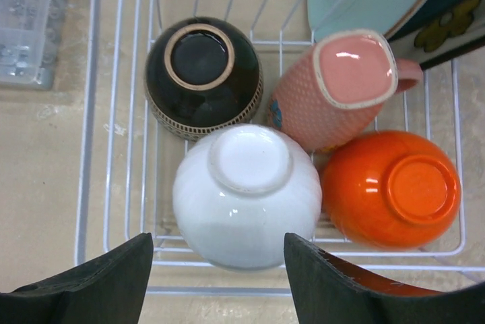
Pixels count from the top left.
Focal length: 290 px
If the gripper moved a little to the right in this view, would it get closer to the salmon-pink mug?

yes

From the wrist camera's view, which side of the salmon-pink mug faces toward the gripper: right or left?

left

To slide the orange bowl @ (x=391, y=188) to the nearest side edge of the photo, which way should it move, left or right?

right

